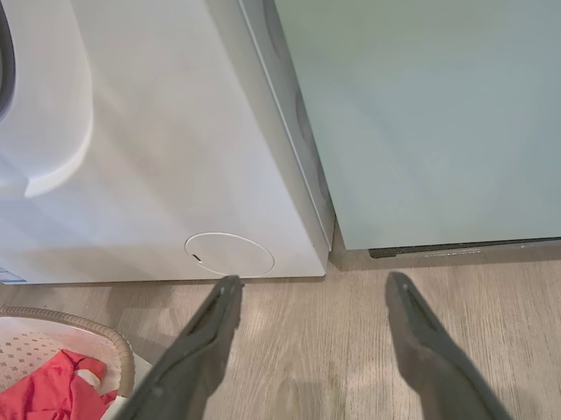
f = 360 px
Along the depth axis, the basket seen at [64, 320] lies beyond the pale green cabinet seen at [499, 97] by 15.4 cm.
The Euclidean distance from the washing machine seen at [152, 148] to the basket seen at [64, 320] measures 21.9 cm.
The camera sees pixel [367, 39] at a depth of 21.2 cm.
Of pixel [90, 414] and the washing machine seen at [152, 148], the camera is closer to the washing machine seen at [152, 148].
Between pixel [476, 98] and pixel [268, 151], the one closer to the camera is pixel [476, 98].
